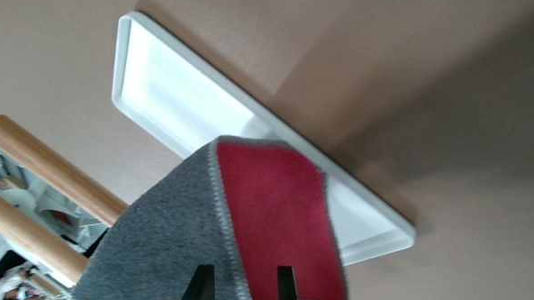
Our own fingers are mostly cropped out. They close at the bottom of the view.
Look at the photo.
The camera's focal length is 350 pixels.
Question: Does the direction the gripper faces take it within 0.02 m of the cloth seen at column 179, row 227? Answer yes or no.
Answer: no

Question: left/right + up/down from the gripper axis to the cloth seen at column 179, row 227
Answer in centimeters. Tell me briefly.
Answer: The gripper should go 3.3 cm left and 2.5 cm up.

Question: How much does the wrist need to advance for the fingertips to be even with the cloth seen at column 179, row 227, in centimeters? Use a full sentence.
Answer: The approach-axis offset between the TCP and the cloth seen at column 179, row 227 is 1.3 cm.

